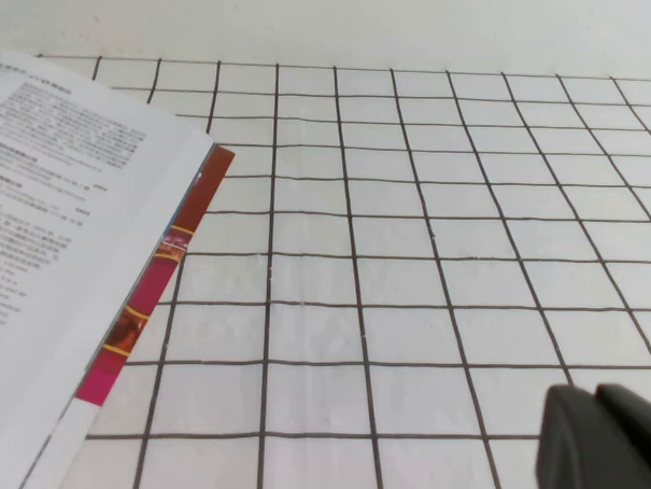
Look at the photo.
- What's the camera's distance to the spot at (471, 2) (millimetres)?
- Approximately 533 millimetres.
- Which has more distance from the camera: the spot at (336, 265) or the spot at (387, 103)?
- The spot at (387, 103), I'd say.
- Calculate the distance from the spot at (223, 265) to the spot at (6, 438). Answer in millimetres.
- Looks like 139 millimetres.
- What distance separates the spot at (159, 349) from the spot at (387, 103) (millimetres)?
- Looks like 298 millimetres.
